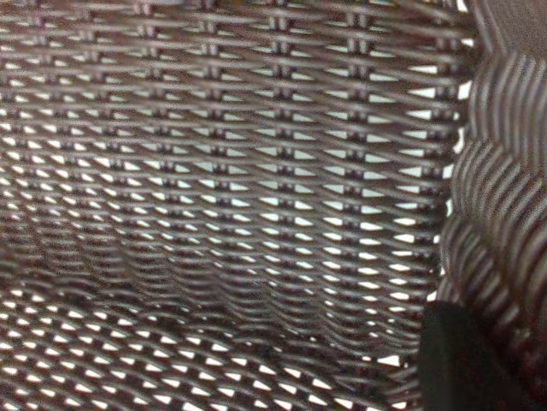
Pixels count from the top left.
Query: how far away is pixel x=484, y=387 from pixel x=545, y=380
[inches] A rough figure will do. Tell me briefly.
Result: The estimated distance from pixel x=484, y=387 to pixel x=545, y=380 is 1 inch.
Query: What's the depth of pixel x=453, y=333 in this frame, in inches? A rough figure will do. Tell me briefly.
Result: The distance from the camera to pixel x=453, y=333 is 4 inches.
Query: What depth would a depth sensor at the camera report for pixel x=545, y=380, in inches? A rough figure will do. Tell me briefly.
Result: Pixel x=545, y=380 appears at a camera distance of 4 inches.
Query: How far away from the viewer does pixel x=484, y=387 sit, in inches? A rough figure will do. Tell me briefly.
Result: The distance between the lens and pixel x=484, y=387 is 3 inches.
